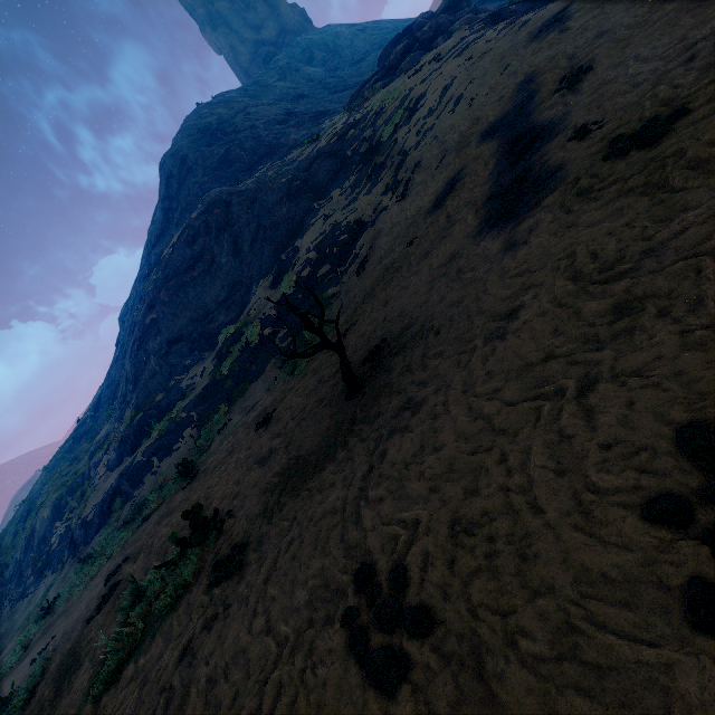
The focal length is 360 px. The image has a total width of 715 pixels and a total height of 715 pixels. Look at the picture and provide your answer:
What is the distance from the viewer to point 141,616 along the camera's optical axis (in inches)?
222

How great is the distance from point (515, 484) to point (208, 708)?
3.12 meters

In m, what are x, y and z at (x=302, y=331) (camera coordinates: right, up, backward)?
(-2.15, 1.02, -13.87)

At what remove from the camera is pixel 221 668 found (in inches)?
124

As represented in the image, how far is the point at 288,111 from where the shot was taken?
36312 millimetres

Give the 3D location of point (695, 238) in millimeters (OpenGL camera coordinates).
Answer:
(2450, 863, -2592)

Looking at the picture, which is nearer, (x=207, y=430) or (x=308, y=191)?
(x=207, y=430)

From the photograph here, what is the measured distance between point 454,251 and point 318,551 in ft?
18.6

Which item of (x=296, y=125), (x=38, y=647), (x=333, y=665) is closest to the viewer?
(x=333, y=665)

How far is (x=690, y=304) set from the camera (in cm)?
224

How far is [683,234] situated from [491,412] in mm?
1967

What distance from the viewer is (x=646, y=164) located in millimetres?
3887

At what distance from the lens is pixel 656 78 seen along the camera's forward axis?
4977 mm

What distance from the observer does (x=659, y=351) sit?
2.14 m

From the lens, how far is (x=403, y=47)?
24.7 metres

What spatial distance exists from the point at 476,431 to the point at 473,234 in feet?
16.0

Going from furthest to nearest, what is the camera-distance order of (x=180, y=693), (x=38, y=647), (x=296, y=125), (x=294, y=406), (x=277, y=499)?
(x=296, y=125) → (x=38, y=647) → (x=294, y=406) → (x=277, y=499) → (x=180, y=693)

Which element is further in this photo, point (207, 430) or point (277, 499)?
point (207, 430)

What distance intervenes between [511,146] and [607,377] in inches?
289

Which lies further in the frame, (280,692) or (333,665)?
(280,692)

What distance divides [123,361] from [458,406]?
39.0 m

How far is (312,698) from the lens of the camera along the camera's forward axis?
7.30ft

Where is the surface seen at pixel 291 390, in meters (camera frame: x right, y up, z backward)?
(-1.81, -0.90, -9.73)
